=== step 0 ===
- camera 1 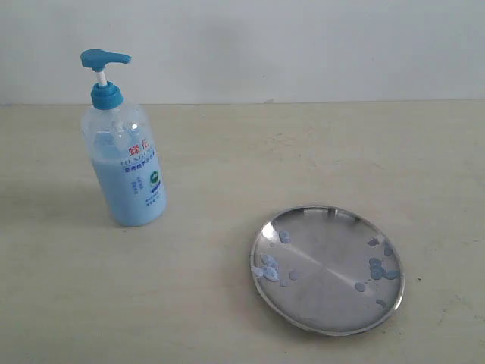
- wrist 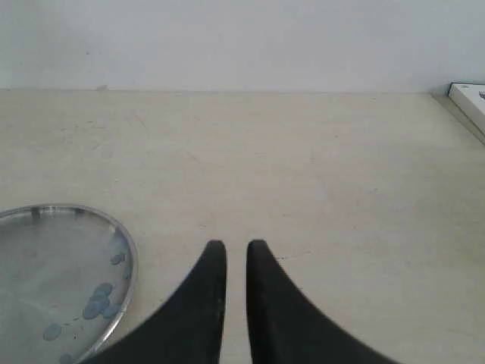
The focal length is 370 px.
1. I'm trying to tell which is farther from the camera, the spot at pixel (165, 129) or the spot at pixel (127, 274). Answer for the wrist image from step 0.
spot at pixel (165, 129)
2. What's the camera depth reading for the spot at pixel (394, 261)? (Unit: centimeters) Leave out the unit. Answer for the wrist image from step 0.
35.7
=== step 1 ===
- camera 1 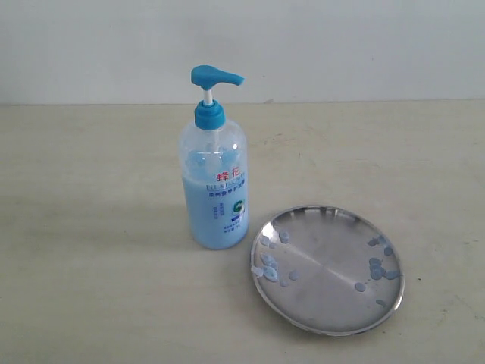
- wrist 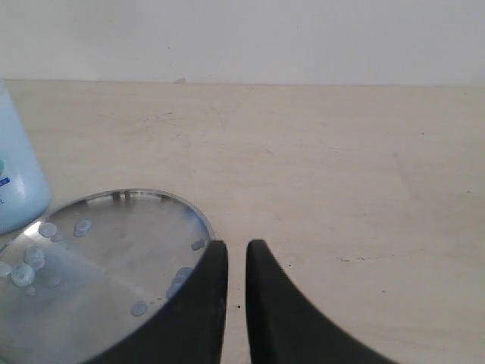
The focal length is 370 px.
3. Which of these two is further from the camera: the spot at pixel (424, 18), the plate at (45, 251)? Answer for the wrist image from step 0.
spot at pixel (424, 18)
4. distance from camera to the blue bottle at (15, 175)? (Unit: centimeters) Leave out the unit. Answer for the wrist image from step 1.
36.4
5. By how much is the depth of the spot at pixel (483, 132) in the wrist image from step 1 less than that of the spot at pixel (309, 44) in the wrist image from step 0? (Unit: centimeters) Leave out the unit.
11.8
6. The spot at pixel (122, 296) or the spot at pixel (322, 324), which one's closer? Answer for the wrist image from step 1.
spot at pixel (322, 324)
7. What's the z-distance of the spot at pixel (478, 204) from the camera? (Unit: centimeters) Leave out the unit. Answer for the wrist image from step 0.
43.4
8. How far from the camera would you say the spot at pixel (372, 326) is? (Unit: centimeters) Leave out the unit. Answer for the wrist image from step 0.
30.0
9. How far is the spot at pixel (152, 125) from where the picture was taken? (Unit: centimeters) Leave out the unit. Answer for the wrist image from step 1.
56.7
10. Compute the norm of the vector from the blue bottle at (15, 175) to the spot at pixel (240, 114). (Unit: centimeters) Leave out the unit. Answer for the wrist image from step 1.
32.5
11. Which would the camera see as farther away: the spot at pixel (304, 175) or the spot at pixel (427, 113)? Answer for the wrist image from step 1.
spot at pixel (427, 113)
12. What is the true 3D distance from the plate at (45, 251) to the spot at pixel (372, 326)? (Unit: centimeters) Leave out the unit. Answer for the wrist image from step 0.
29.5
